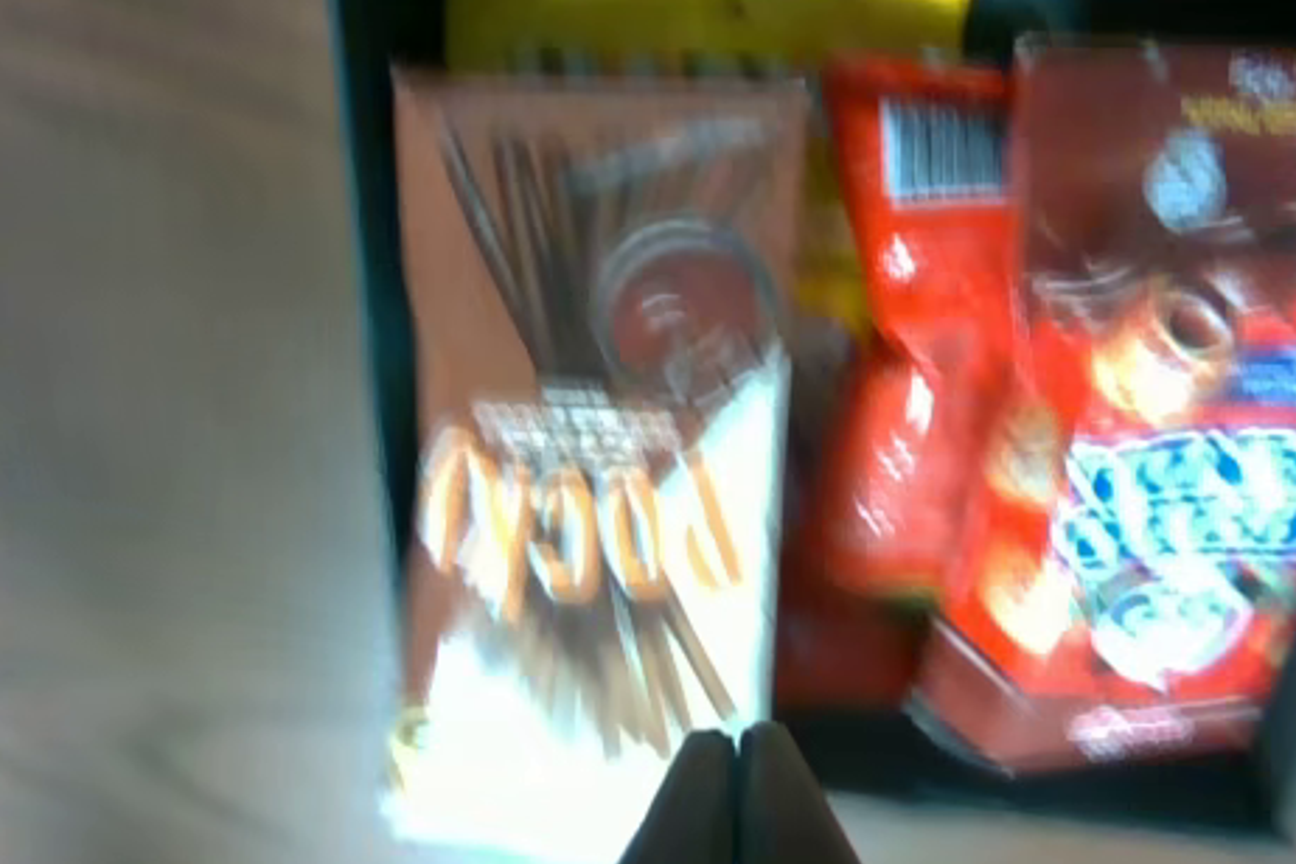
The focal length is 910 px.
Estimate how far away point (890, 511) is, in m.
0.210
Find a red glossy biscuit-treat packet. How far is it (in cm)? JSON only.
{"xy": [1241, 172], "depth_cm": 14.1}
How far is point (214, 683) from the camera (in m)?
0.315
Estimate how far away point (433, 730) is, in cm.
19.7
